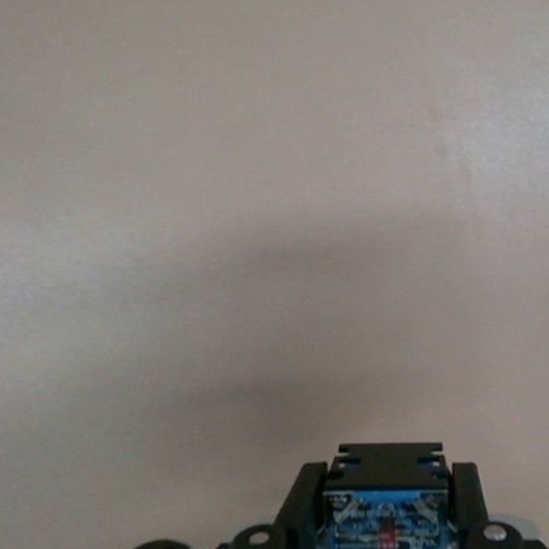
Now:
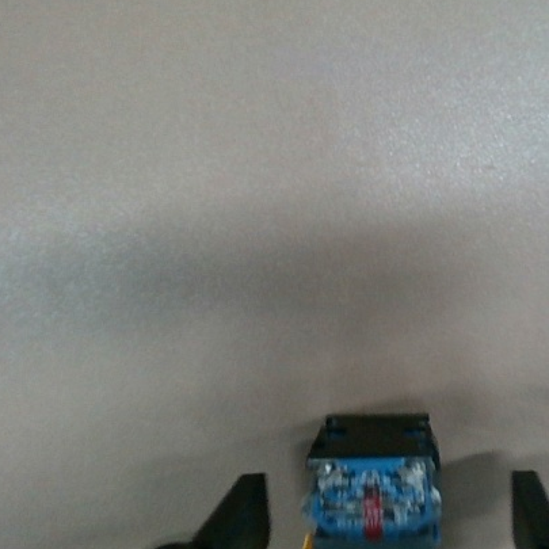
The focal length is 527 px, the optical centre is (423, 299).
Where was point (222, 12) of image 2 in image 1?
[422, 206]
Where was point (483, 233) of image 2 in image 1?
[536, 303]
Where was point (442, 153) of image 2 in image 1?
[518, 267]
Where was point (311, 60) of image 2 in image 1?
[460, 226]
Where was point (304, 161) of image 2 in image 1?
[455, 271]
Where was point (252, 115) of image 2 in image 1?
[433, 250]
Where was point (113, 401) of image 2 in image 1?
[357, 382]
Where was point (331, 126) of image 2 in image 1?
[468, 255]
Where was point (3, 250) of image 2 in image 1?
[313, 310]
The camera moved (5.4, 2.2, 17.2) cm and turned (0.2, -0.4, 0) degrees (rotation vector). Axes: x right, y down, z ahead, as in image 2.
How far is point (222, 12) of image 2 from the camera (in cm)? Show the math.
In image 1: (422, 206)
Lens distortion: small
Corrected for the turn = (422, 206) rotated by (-0.2, 0.4, 0) degrees = (426, 208)
Parallax in x = 426 - 222 = 204 px
Pixels from centre = 426 - 423 = 3 px
Depth = (focal length * move right - pixels from centre * move ahead) / parallax = (527 * 5.4 - 3 * 17.2) / 204 = (2845.8 - 51.6) / 204 = 2794.2 / 204 = 13.7 cm
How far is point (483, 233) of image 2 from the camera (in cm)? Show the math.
In image 1: (536, 303)
Lens distortion: small
Corrected for the turn = (536, 303) rotated by (-0.2, 0.4, 0) degrees = (540, 305)
Parallax in y = 305 - 233 = 72 px
Pixels from centre = 305 - 299 = 6 px
Depth = (focal length * move down - pixels from centre * move ahead) / parallax = (527 * 2.2 - 6 * 17.2) / 72 = (1159.4 - 103.2) / 72 = 1056.2 / 72 = 14.7 cm
